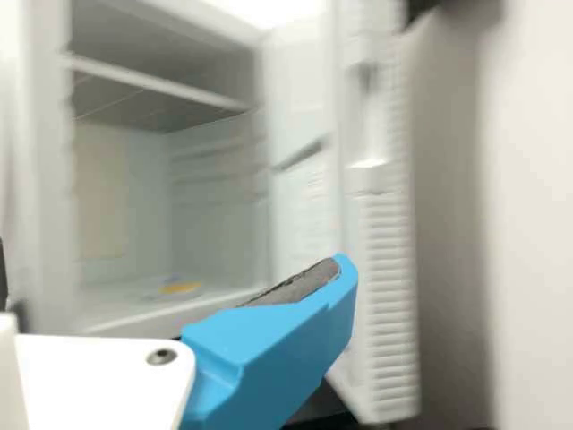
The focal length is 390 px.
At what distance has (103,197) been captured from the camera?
58.9 cm

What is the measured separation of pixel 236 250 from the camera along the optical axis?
559 millimetres

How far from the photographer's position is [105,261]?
593 millimetres

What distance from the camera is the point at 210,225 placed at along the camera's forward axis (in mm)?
590

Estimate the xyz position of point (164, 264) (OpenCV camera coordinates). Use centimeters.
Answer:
(-20.9, 8.3, 64.9)

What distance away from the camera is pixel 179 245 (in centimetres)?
64.0

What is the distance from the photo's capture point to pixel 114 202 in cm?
60.1

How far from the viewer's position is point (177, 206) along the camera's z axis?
0.636 meters

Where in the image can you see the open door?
[388, 261]

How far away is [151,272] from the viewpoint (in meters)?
0.636
